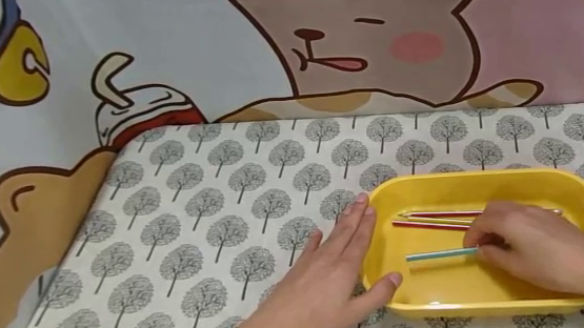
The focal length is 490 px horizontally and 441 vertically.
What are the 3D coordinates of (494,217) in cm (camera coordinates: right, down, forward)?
(18.9, 5.7, 44.2)

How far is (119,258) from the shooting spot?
0.662 metres

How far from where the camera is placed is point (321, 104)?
70.2 centimetres

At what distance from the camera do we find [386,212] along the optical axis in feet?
1.913

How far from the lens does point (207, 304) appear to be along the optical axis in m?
0.585

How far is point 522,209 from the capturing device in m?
0.427

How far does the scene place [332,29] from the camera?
57.2cm

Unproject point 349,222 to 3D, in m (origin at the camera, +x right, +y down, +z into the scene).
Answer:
(0.060, 0.066, 0.507)

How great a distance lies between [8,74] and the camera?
543mm

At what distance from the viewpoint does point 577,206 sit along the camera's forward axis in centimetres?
48.3

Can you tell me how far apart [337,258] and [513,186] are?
214mm

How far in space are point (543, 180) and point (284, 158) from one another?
0.345 meters

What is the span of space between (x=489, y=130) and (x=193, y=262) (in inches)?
16.17

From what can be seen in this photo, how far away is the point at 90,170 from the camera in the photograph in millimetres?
707

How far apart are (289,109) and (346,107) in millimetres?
81

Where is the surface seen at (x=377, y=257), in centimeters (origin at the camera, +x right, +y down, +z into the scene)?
(9.6, 11.6, 55.2)
